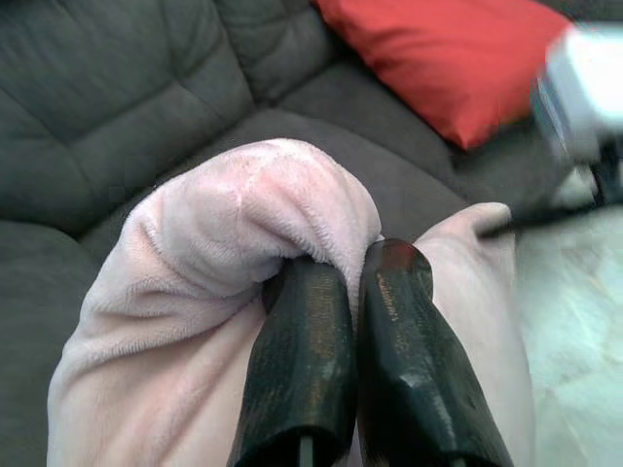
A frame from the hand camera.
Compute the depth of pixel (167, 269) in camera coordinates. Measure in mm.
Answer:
94 mm
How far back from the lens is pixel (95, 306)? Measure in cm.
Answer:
10.2 cm
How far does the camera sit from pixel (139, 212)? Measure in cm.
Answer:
10.0 cm
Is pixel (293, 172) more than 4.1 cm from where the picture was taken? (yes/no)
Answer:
Yes
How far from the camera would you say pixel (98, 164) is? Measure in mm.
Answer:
619 mm
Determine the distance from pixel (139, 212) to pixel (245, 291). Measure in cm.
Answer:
3.4 cm
